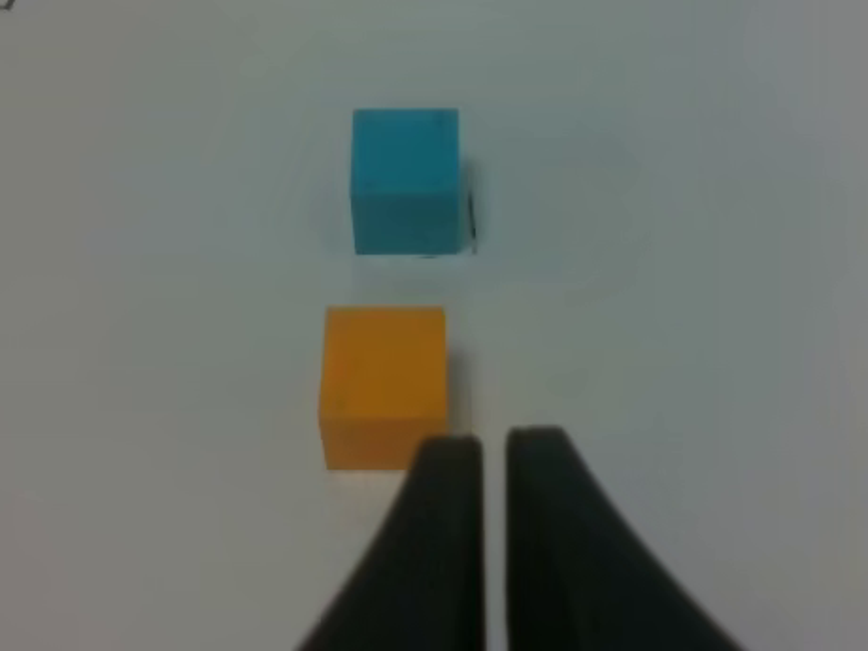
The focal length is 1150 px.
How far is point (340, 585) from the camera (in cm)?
36.4
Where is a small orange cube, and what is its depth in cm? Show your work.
Location: (385, 353)
Opposite edges: (383, 308), (383, 468)
Size in pixels = 468 - 308 = 160 px
Physical size: about 5.3 cm
Distance from the camera = focal length * physical size / size in pixels = 1150 * 5.3 / 160 = 38.1 cm
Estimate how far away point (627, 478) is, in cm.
38.7
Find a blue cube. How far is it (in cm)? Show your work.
Location: (406, 180)
Opposite edges: (406, 110), (406, 253)
Size in pixels = 253 - 110 = 143 px
Physical size: about 5.5 cm
Distance from the camera = focal length * physical size / size in pixels = 1150 * 5.5 / 143 = 44.2 cm
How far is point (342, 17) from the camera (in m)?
0.53
